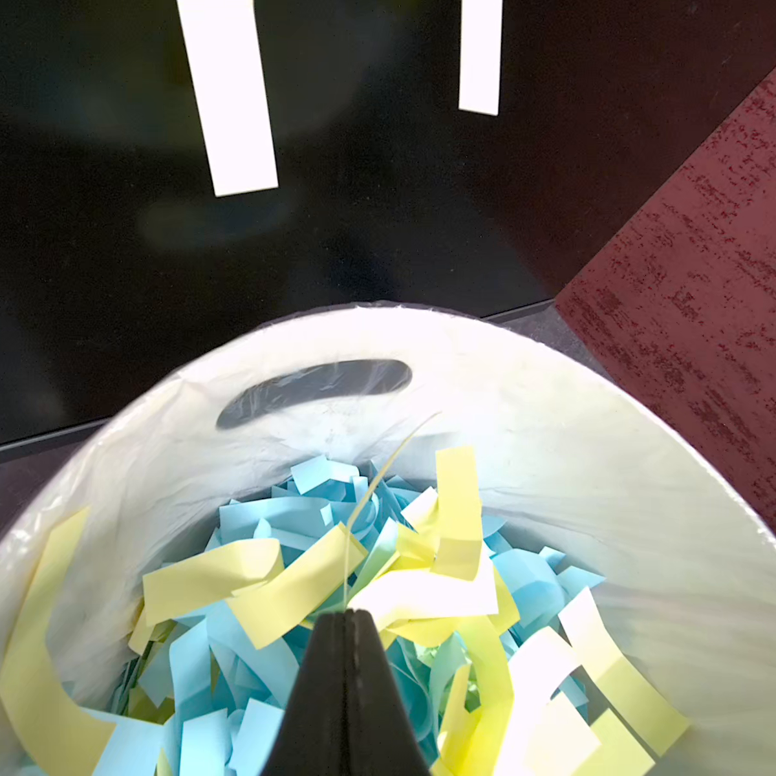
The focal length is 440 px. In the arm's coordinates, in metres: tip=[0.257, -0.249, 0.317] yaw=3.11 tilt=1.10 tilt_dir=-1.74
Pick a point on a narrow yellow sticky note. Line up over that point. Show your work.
Narrow yellow sticky note: pixel (653, 718)
Going straight down, the gripper lands at: (279, 667)
Error right in the image ≈ 0.161 m
Error up in the image ≈ -0.016 m
Image right, in the arm's axes = (cos(yaw), sin(yaw)) = (cos(3.11), sin(3.11)) = (-1.000, 0.032)
Image up, in the arm's axes = (-sin(yaw), cos(yaw)) = (-0.032, -1.000)
Move = error right · image right + error up · image up = 0.161 · (-1.000, 0.032) + (-0.016) · (-0.032, -1.000) = (-0.160, 0.021) m
New position = tip + move = (0.257, -0.249) + (-0.160, 0.021) = (0.097, -0.228) m
Distance to move = √((-0.160)² + 0.021²) = 0.161 m
Lined up before moving (within 0.02 m)? 0.161 ≥ 0.02, so no
